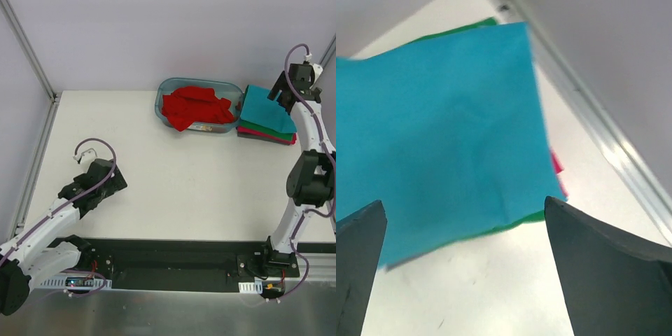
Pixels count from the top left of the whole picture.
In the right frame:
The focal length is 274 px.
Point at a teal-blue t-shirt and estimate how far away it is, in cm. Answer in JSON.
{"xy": [419, 133], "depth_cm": 25.5}
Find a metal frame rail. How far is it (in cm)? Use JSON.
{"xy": [607, 140], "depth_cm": 35.2}
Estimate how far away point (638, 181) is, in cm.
34.4
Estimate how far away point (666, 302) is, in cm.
5.9
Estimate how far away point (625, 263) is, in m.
0.07
